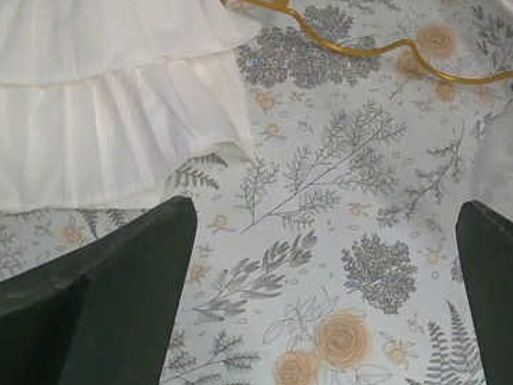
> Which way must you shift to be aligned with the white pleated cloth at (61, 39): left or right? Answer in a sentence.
Relative to my fingers, the white pleated cloth at (61, 39) is on my left.
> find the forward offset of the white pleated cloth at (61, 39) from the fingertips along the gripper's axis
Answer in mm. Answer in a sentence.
Along where the gripper points, the separation between its tips and the white pleated cloth at (61, 39) is 237 millimeters.
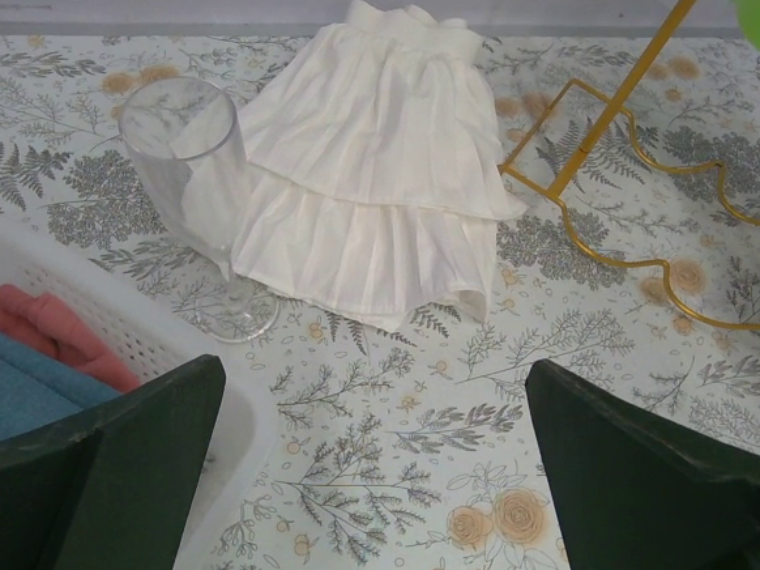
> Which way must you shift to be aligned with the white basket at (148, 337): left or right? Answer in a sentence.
Relative to my fingers, the white basket at (148, 337) is on my left.
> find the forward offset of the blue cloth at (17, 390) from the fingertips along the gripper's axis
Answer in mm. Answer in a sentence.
Along where the gripper points, the separation between its tips and the blue cloth at (17, 390) is 58 millimeters.
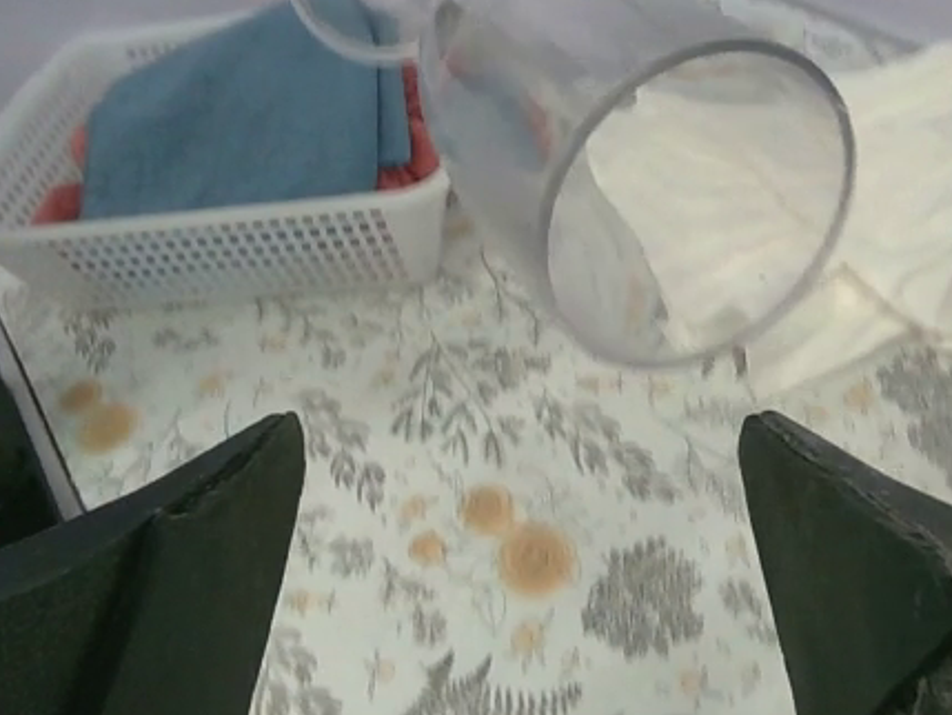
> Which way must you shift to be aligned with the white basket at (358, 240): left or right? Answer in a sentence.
Relative to my fingers, the white basket at (358, 240) is on my left.
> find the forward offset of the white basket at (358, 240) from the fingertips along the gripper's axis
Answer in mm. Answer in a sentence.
Along where the gripper points, the separation between its tips and the white basket at (358, 240) is 300 millimeters.
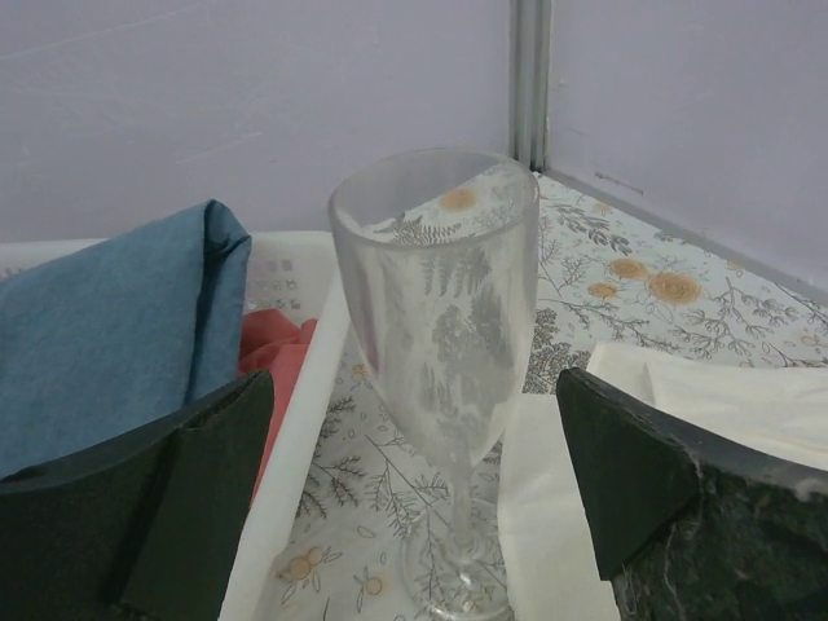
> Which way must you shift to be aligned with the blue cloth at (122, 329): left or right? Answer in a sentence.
Relative to my fingers, the blue cloth at (122, 329) is on my left.
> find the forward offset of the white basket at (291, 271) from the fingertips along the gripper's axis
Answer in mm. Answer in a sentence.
Along where the gripper points, the separation between its tips and the white basket at (291, 271) is 149 millimeters.
